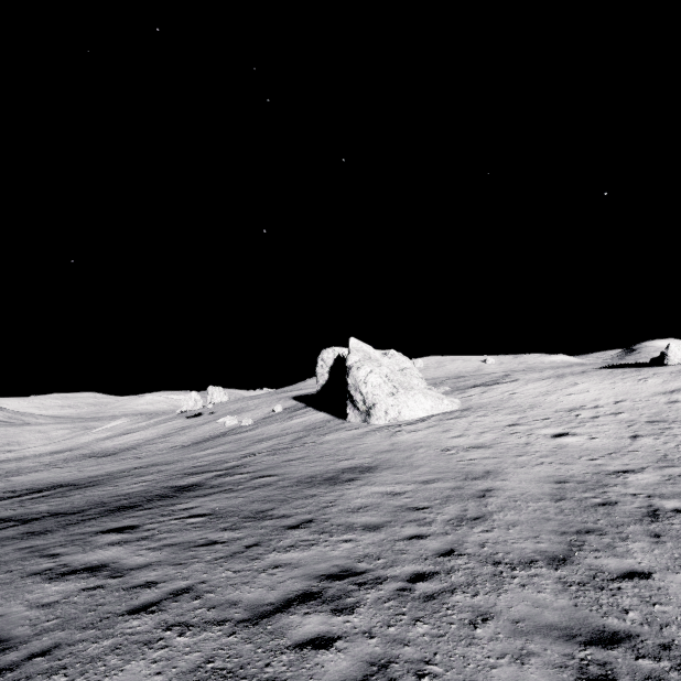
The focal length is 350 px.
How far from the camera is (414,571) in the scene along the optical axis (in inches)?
269

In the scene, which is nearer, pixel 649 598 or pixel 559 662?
pixel 559 662

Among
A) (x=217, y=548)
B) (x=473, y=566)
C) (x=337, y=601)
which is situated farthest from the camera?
(x=217, y=548)

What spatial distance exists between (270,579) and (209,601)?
1.15 m

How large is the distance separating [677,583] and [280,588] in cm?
691

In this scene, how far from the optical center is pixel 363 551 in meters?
7.87

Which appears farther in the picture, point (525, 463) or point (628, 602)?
point (525, 463)

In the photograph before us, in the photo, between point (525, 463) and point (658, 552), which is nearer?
point (658, 552)

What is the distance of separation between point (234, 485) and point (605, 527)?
13.0 metres

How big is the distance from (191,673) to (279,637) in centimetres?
118

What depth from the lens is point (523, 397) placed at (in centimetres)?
2731

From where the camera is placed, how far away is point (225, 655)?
190 inches

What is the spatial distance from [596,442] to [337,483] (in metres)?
12.3

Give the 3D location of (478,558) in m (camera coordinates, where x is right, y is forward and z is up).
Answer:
(2.83, 7.22, -4.48)

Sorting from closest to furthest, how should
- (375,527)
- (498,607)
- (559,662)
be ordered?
1. (559,662)
2. (498,607)
3. (375,527)

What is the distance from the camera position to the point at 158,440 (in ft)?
161

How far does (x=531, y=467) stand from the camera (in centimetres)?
1366

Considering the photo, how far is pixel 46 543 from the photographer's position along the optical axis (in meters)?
10.4

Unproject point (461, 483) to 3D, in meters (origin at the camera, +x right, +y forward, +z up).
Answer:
(4.27, 12.44, -5.09)

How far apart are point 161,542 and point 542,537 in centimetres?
952

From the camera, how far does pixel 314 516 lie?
10.3m

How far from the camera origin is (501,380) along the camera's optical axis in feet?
117

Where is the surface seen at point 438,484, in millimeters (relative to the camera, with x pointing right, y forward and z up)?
(3469, 12516, -5157)
